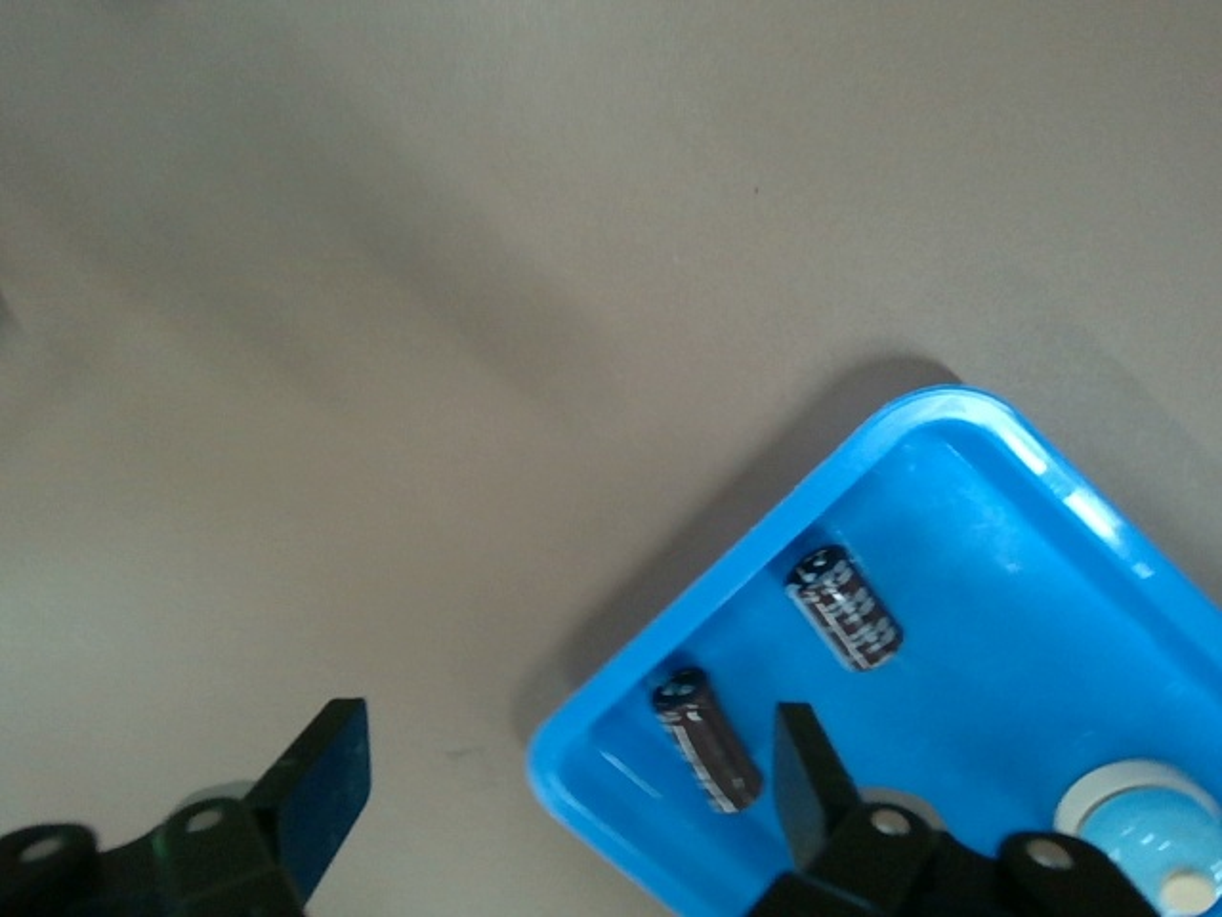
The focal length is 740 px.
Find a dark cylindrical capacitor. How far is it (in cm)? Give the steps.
Location: (690, 711)
Edge pixels: (671, 676), (743, 807)
Size in pixels = √((743 − 671)² + (807 − 676)²) = 149 px
Real size ≈ 6.6 cm
Depth = focal length × real size / size in pixels = 740 × 6.6 / 149 = 32.8 cm
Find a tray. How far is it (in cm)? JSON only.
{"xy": [1058, 658], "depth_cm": 32.3}
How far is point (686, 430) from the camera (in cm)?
31.4
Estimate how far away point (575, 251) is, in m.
0.297
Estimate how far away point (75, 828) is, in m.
0.104
